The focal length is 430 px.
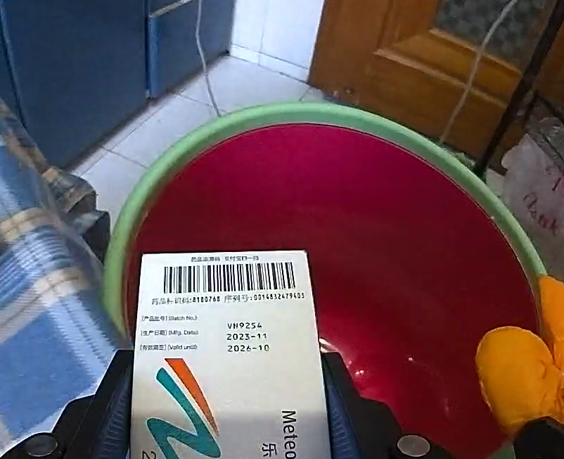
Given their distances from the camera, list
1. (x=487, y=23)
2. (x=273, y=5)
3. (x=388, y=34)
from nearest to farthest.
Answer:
1. (x=487, y=23)
2. (x=388, y=34)
3. (x=273, y=5)

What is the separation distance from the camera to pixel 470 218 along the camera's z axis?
0.27 metres

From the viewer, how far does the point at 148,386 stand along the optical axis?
0.10 meters

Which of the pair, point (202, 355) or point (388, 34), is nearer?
point (202, 355)

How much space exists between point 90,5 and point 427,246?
29.55 inches

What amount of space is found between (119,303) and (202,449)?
0.11 m

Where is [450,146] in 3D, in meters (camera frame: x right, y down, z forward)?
(0.485, -0.239, 1.163)

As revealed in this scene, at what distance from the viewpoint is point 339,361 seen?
109 mm

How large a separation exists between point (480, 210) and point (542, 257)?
0.30 m

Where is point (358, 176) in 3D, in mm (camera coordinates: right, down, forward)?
(54, -37, 301)

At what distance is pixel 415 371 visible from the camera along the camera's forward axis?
339mm

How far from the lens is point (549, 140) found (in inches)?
16.16

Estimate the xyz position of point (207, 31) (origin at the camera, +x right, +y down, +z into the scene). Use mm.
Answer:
(-201, -568, 1138)

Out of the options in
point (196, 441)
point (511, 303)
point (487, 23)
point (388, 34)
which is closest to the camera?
point (196, 441)

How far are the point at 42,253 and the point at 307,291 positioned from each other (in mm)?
108

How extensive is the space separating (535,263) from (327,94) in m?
1.10

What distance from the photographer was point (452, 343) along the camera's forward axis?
0.970 ft

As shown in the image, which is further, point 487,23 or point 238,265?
point 487,23

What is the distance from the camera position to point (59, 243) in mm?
162

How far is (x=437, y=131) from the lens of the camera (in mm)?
1157

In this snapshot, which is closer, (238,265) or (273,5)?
(238,265)

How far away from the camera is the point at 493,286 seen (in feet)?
0.84

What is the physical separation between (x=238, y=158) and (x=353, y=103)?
101.9cm
